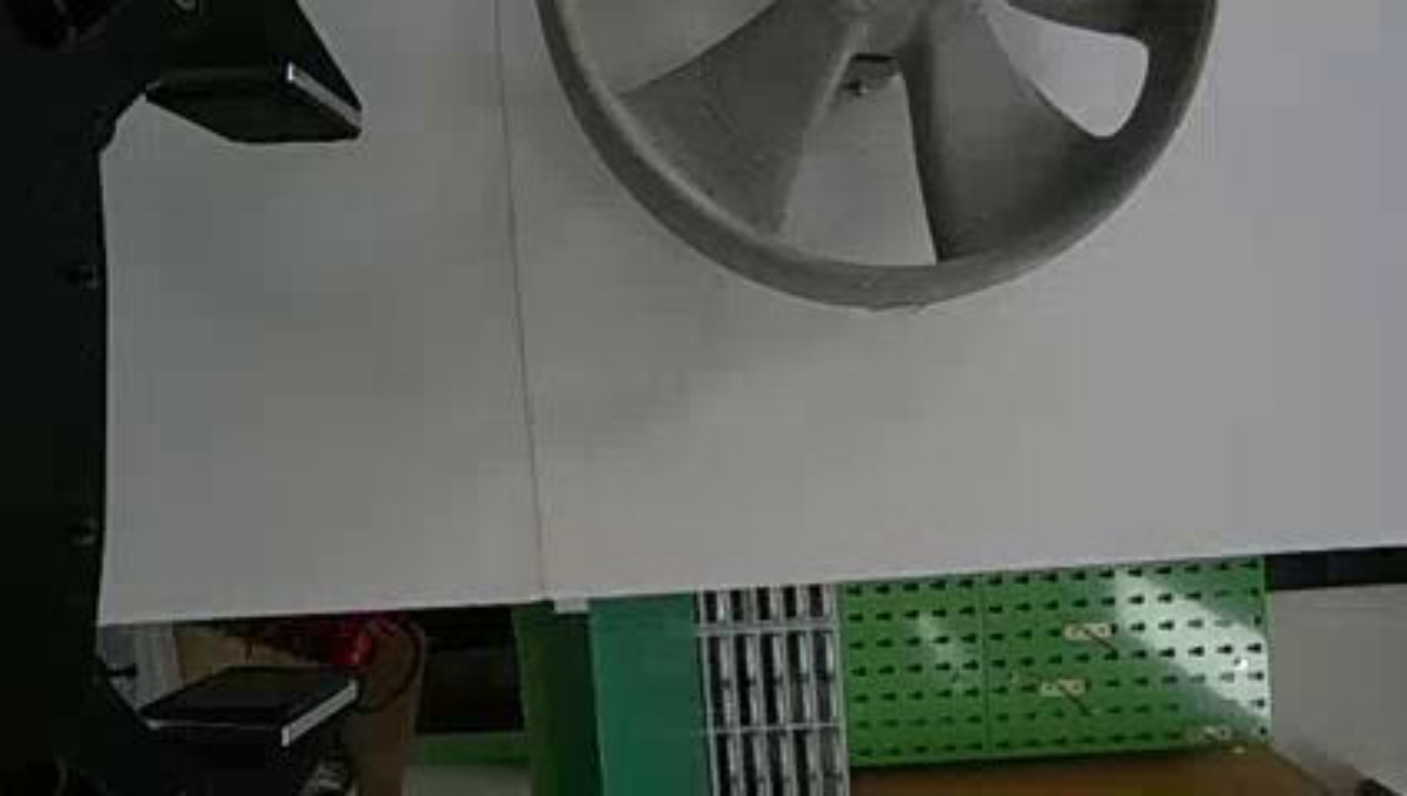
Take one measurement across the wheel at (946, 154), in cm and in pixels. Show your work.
Physical size ~ 23.4 cm
Edge pixels: (602, 154), (1159, 154)
Size in the image = 1159 - 602 = 557 px
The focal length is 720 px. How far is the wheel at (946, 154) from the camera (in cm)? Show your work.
Distance = focal length * physical size / size in the image = 720 * 23.4 / 557 = 30.2 cm
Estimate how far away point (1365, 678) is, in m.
1.286
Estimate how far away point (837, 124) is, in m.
0.395
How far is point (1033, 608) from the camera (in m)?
1.258
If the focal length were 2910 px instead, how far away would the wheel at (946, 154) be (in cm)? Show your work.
Distance = focal length * physical size / size in the image = 2910 * 23.4 / 557 = 122.3 cm
